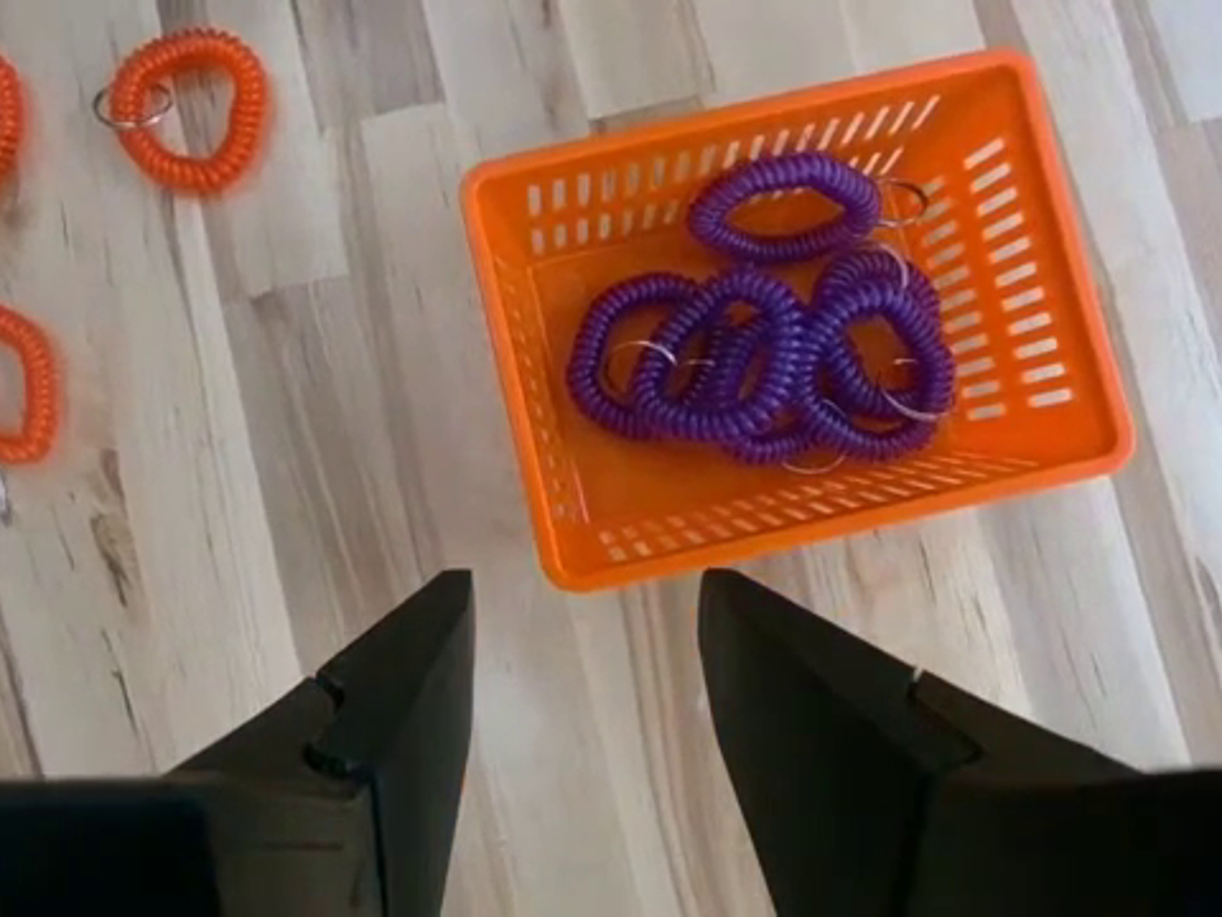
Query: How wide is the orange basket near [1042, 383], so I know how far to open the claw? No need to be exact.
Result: 15 centimeters
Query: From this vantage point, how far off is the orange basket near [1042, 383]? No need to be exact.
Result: 23 centimeters
